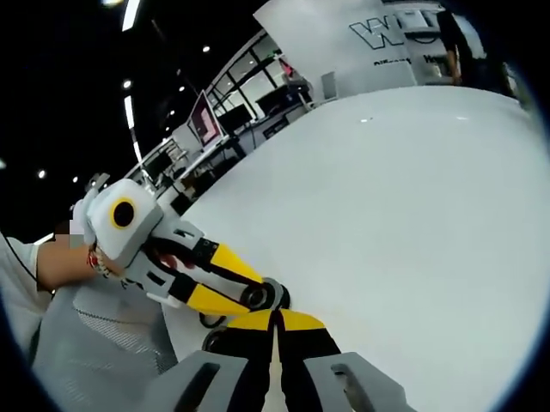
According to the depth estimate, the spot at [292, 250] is 18.3 cm from the camera.
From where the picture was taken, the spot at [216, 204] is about 43.1 cm away.
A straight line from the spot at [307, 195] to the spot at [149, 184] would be 530.0 cm long.
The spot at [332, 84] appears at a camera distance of 162.4 cm.
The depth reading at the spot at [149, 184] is 407.0 cm.
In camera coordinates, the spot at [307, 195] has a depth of 24.5 cm.
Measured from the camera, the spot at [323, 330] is 7.6 cm away.
